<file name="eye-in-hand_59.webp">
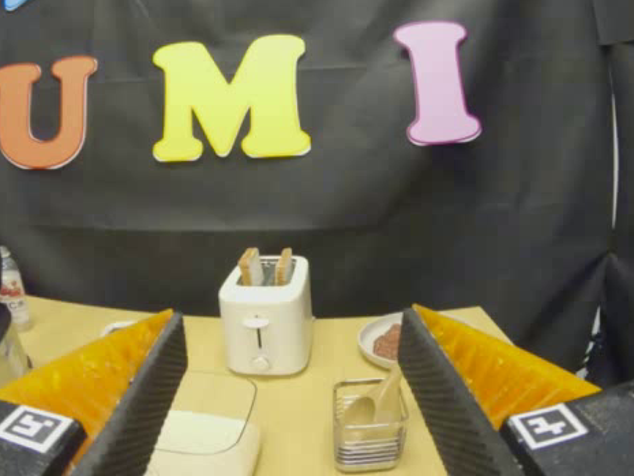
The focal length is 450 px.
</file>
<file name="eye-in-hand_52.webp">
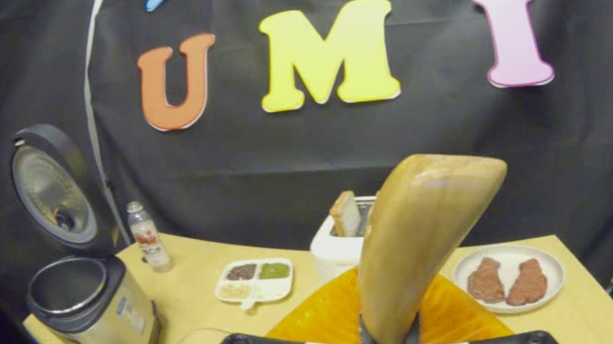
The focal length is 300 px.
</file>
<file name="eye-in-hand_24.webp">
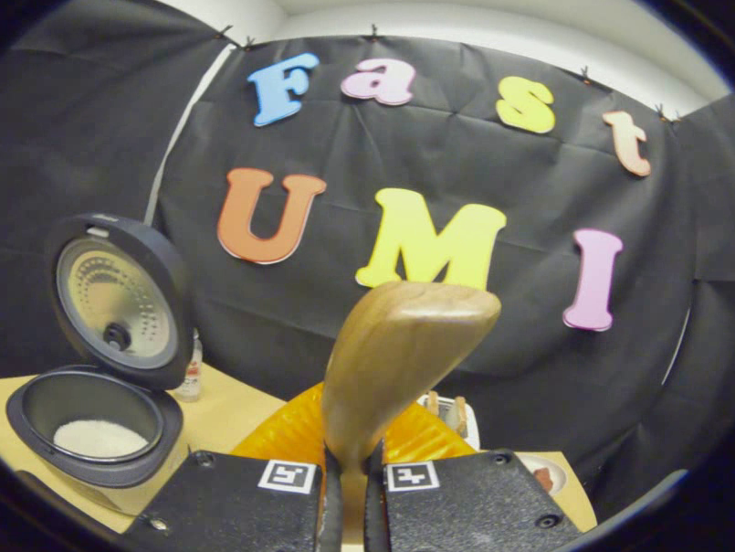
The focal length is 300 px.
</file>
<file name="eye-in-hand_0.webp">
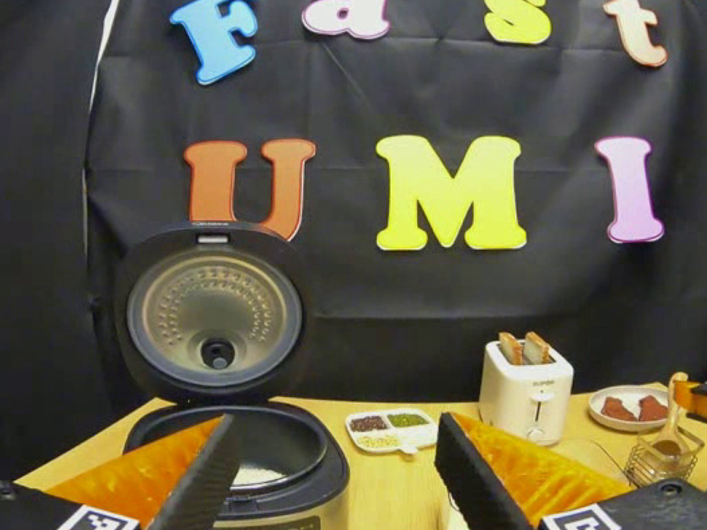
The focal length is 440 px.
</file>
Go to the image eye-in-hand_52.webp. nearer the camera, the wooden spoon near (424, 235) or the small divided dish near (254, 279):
the wooden spoon
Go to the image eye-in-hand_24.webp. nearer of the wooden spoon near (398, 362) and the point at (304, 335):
the wooden spoon near (398, 362)
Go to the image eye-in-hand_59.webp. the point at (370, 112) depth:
91.0 cm
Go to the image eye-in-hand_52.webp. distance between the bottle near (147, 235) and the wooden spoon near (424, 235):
69.8 cm
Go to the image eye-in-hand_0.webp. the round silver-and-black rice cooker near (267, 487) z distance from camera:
29.8 cm
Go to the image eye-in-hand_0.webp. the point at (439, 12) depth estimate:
84.8 cm
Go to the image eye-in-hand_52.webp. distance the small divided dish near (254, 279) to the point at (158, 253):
26.4 cm
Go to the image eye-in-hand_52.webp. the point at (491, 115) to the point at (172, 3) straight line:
104.7 cm
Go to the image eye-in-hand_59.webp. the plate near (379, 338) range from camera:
74.4 cm
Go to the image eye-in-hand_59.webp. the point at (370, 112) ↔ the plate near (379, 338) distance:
53.6 cm
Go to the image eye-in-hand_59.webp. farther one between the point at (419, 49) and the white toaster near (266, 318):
the point at (419, 49)
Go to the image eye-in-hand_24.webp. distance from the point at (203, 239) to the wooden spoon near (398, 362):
87.1 cm
